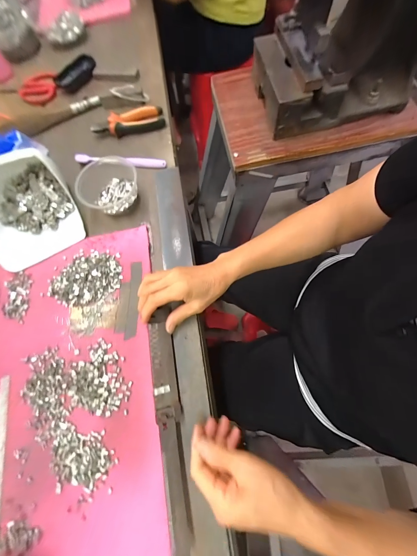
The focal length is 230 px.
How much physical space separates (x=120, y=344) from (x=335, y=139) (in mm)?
571

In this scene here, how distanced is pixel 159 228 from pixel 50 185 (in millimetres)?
217

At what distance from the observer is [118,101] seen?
20.29 inches

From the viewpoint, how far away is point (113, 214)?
422mm

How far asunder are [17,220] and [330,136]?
634 millimetres

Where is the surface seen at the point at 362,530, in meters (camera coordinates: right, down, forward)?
(0.150, 0.246, 0.228)

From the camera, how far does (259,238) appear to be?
367 mm

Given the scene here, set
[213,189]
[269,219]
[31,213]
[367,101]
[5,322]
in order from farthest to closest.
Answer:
[269,219]
[213,189]
[367,101]
[31,213]
[5,322]

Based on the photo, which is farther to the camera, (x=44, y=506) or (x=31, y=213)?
(x=31, y=213)

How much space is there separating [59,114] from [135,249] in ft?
1.340

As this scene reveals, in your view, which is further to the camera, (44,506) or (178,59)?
(178,59)

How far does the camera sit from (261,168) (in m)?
0.509

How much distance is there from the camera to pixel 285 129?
48.4 centimetres

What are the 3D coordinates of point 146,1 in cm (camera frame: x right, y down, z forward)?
(-17.5, -78.1, 66.2)

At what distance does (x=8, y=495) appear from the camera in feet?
0.989

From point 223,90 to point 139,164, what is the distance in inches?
12.41

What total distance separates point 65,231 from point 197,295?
0.285 meters

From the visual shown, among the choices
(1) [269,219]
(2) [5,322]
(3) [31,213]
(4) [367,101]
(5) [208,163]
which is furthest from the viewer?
(1) [269,219]

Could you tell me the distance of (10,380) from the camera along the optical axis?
0.346 meters

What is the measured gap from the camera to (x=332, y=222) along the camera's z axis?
0.333m

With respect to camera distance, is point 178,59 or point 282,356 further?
point 178,59

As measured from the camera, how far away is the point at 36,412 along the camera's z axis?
32.6 cm

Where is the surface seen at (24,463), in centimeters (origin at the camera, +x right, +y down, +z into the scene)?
(-24.2, 24.5, 30.9)
